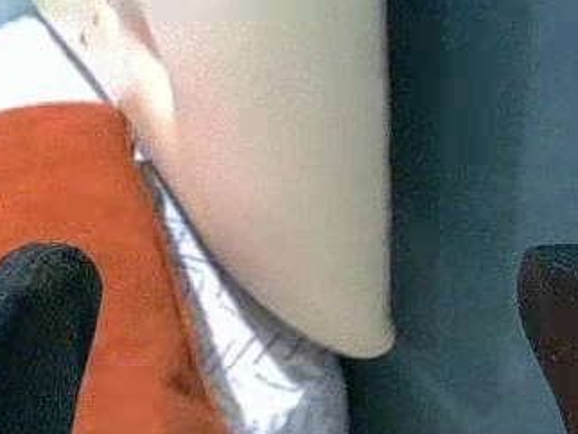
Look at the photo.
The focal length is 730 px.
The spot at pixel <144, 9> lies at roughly 42.3 cm from the camera.
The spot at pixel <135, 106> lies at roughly 55.4 cm from the camera.
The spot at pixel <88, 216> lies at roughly 44.6 cm from the camera.
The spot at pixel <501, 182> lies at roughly 37.6 cm from the camera.
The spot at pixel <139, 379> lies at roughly 32.1 cm from the camera.
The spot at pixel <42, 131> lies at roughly 55.4 cm from the camera.
